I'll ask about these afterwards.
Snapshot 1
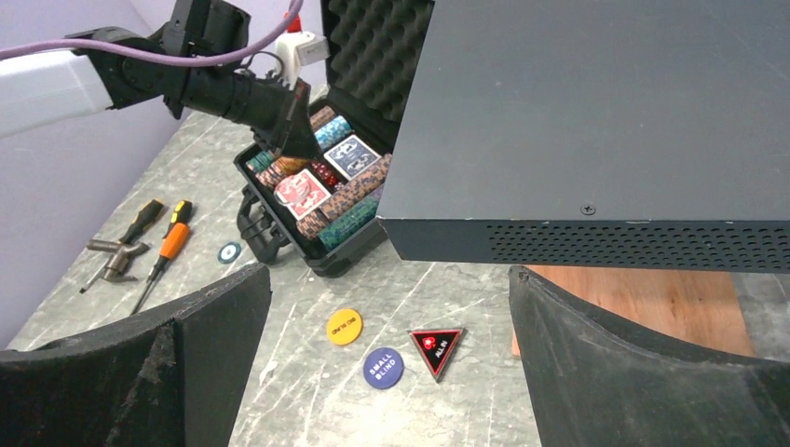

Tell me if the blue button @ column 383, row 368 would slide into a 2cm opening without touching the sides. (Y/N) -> N
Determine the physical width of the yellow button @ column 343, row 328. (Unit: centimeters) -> 4.9
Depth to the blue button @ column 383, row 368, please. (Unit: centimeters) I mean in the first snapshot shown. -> 47.5
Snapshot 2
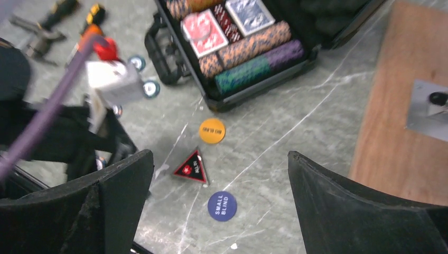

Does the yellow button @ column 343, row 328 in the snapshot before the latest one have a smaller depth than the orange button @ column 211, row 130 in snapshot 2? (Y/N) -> N
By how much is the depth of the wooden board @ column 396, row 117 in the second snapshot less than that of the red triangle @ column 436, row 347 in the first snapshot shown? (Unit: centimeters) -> 7.4
